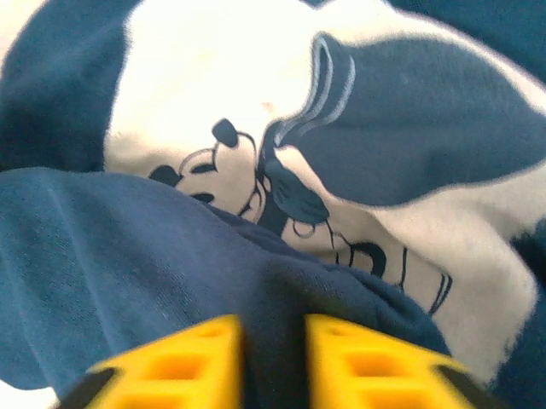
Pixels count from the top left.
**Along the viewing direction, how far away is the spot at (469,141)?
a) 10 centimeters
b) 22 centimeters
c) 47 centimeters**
a) 10 centimeters

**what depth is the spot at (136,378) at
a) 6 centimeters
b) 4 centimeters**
a) 6 centimeters

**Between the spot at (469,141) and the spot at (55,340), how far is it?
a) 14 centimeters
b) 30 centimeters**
a) 14 centimeters

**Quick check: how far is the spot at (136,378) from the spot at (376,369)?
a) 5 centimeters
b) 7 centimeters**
a) 5 centimeters

